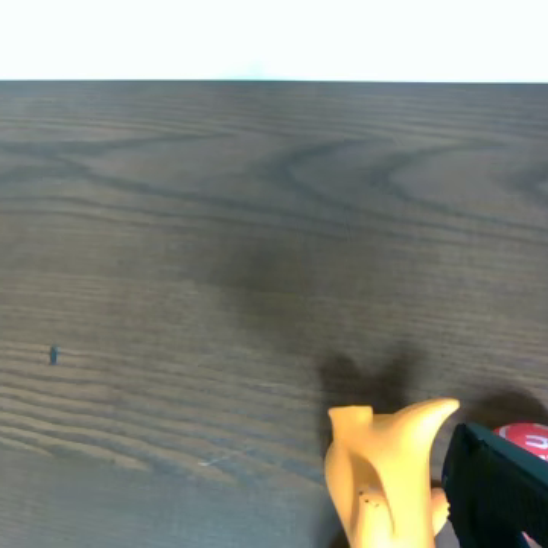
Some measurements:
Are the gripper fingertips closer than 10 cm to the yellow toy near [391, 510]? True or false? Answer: False.
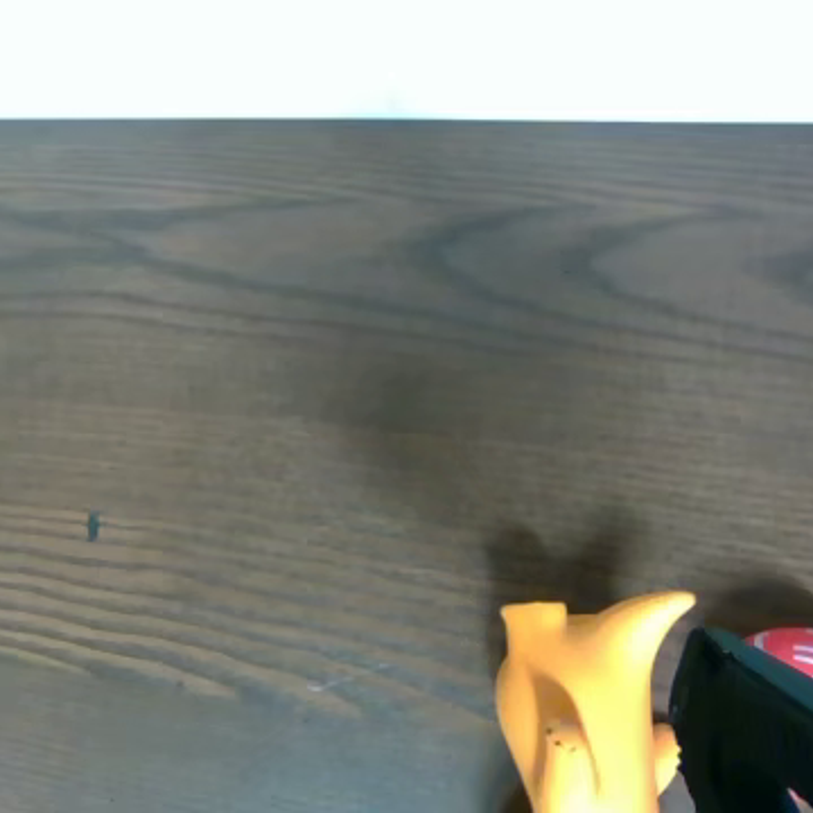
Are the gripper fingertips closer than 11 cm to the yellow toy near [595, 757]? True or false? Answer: False.
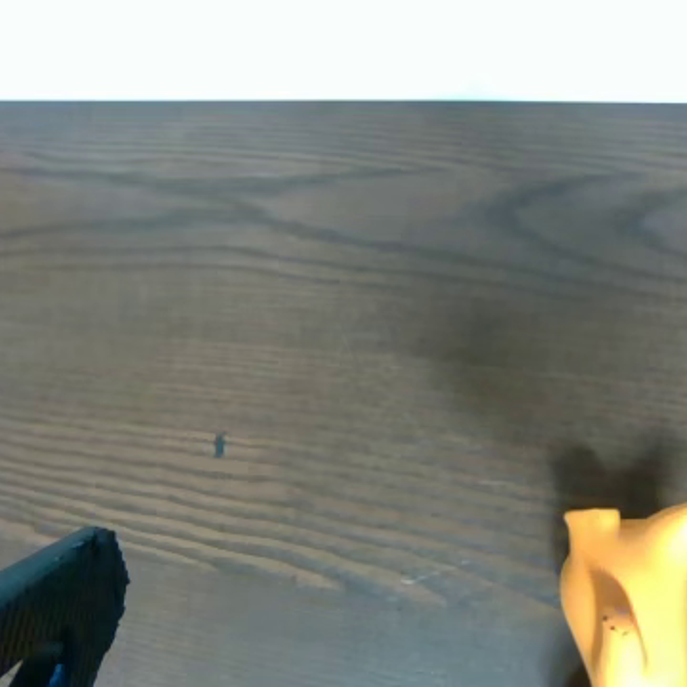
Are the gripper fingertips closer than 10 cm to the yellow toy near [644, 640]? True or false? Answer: False.
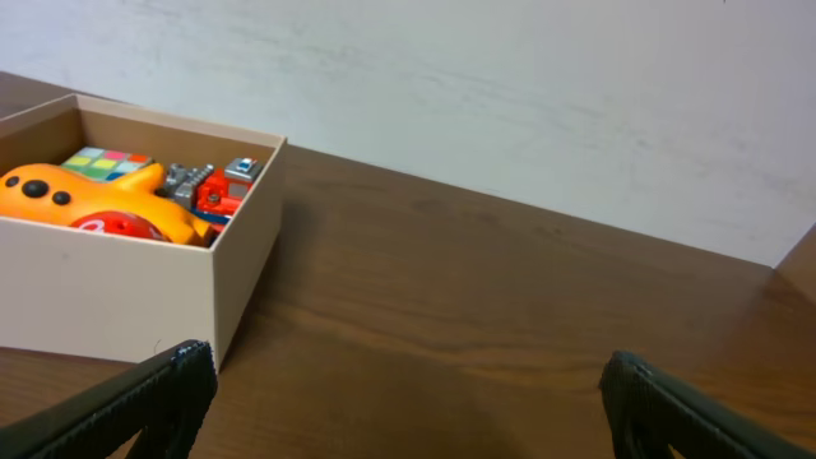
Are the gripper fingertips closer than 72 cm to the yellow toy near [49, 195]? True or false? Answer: True.
